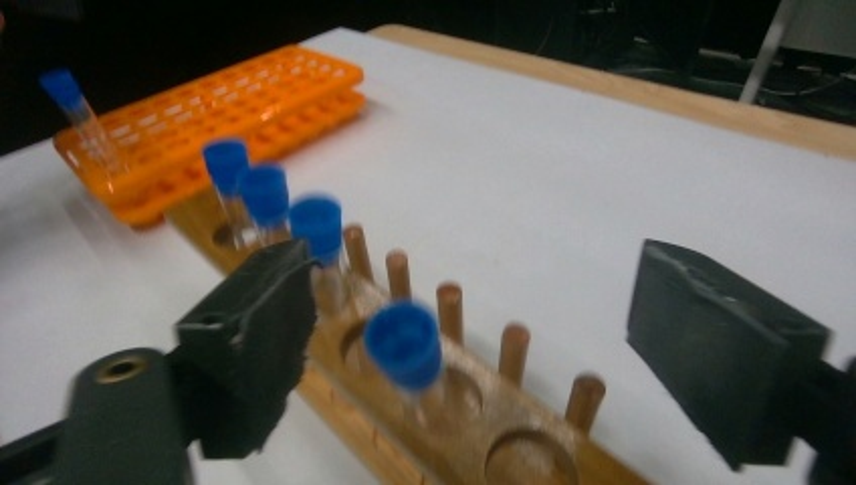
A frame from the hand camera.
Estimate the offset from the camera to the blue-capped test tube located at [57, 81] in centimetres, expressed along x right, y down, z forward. (-22.2, -9.6, 26.1)
